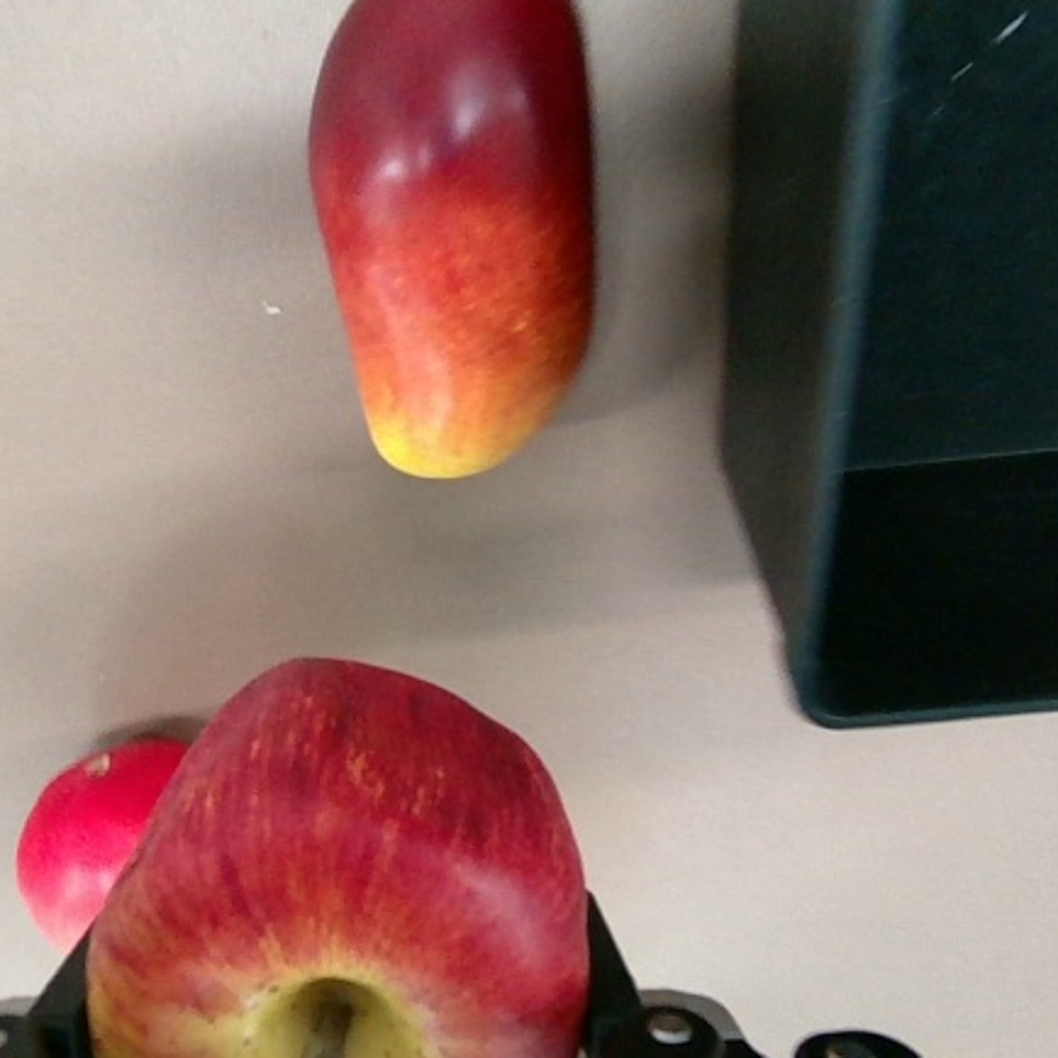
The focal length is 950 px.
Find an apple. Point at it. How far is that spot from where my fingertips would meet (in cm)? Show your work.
Where the fingertips would meet: at (355, 933), depth ≈ 16.4 cm
Apple: at (340, 944), depth ≈ 11.3 cm
Ahead = object depth − fingertip depth = 11.3 − 16.4 = -5.1 cm
Right of the fingertips ≈ 0.1 cm
Down from the fingertips ≈ -1.8 cm
Total distance = √(ahead² + right² + down²) = √((-5.1)² + 0.1² + (-1.8)²) = 5.4 cm
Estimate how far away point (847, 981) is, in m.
0.421
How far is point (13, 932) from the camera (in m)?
0.409
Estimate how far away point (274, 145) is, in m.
0.236
